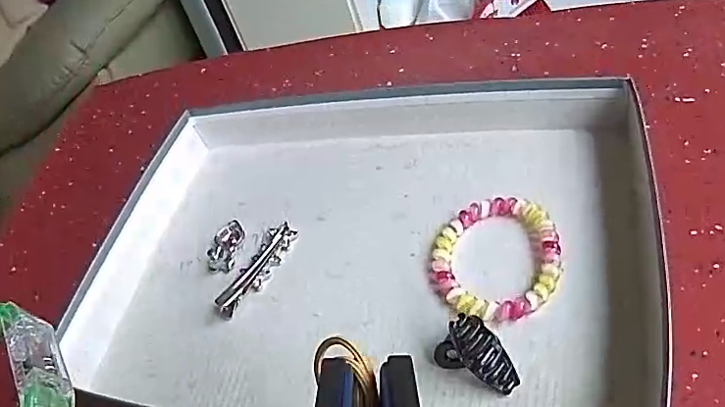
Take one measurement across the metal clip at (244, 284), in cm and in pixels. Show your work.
Actual size ≈ 6.2 cm
Endpoints: (219, 316), (290, 227)
Apparent size = sqrt((290 - 219)^2 + (316 - 227)^2) = 114 px
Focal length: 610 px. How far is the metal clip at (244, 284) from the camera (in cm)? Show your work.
Depth = focal length * actual size / apparent size = 610 * 6.2 / 114 = 33.2 cm
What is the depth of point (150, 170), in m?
0.369
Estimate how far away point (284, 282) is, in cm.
31.5
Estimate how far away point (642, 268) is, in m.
0.255
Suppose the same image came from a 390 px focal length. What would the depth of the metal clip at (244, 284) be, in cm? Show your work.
Depth = focal length * actual size / apparent size = 390 * 6.2 / 114 = 21.2 cm
